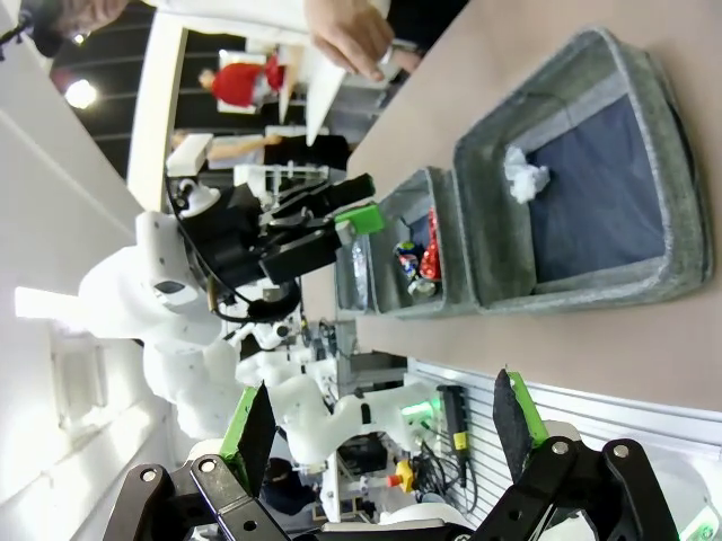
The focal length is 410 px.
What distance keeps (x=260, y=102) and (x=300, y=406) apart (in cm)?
465.0

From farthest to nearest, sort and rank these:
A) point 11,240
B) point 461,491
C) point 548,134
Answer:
point 11,240
point 461,491
point 548,134

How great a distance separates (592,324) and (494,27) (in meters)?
0.442

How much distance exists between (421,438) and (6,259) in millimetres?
2312

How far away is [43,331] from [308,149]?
2561mm

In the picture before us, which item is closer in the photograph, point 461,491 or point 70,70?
point 461,491

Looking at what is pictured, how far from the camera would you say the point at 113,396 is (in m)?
3.255

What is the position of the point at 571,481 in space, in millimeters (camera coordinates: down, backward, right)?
(51, -86, 53)

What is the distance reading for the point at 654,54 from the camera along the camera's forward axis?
271 mm

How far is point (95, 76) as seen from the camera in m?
5.169

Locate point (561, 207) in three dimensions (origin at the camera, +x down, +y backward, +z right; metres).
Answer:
(-0.082, -0.429, 0.230)

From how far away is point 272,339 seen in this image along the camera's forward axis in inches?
86.18

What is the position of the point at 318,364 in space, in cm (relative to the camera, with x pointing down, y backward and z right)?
(45.7, -220.1, -21.9)

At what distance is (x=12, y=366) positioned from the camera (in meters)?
1.686

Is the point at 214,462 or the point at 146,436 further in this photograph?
the point at 146,436

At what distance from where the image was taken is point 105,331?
1.299 feet

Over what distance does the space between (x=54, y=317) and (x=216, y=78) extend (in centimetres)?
366.7

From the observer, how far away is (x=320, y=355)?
244.3 cm

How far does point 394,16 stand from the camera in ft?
2.560

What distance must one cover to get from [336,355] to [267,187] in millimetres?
3715

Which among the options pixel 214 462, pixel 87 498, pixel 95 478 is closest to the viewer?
pixel 214 462

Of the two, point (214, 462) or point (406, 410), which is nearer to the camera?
point (214, 462)

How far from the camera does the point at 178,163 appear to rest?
31.6 centimetres
